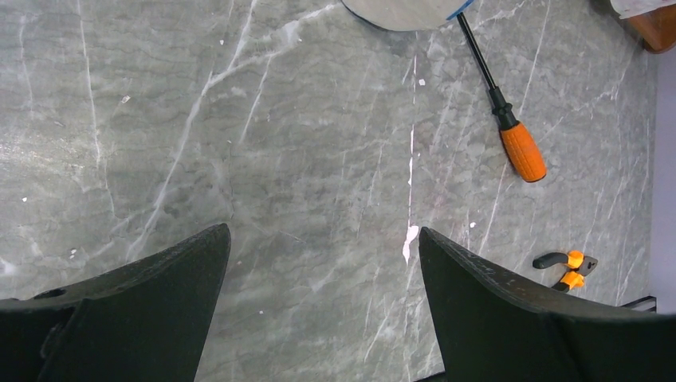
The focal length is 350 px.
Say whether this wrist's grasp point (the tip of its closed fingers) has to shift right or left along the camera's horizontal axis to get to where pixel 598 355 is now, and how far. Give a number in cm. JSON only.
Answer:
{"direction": "right", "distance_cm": 4.6}

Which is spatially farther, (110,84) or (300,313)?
(300,313)

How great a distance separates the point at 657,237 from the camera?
2.004 ft

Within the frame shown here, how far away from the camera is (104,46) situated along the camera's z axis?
169 millimetres

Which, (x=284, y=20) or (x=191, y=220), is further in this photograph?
(x=284, y=20)

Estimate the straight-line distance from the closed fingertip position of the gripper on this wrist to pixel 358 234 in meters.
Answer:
0.110

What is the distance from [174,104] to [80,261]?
9.2cm

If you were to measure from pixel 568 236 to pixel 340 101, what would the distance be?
1.223 feet

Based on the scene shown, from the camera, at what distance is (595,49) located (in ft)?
1.540

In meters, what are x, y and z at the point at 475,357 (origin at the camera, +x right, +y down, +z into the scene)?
(0.036, 0.043, 0.090)

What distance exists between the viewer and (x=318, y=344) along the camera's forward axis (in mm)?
240

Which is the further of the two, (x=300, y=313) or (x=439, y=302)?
(x=300, y=313)

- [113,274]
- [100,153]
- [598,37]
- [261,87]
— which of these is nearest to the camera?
[113,274]

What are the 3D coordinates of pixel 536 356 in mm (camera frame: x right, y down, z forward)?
(37, 31, 63)

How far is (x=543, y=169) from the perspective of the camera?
1.133 feet

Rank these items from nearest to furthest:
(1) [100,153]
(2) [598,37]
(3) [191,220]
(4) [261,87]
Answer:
(1) [100,153] < (3) [191,220] < (4) [261,87] < (2) [598,37]

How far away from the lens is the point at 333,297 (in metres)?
0.246

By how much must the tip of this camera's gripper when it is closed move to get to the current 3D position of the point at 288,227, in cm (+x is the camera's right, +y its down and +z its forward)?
(-2.6, 0.5, 7.6)

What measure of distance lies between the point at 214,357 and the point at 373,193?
0.152 meters

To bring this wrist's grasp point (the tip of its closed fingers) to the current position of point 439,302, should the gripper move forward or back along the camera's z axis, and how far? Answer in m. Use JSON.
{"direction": "back", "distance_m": 0.029}

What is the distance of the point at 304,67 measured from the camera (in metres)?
0.229

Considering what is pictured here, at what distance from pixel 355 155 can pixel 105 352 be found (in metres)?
0.203

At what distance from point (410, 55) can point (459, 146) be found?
0.094 metres

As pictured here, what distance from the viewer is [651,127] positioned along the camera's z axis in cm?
59.8

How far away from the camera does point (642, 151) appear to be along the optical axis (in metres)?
0.575

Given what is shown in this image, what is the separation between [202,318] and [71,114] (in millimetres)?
122

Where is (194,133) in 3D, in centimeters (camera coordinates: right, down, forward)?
(-8.0, -3.4, 19.3)
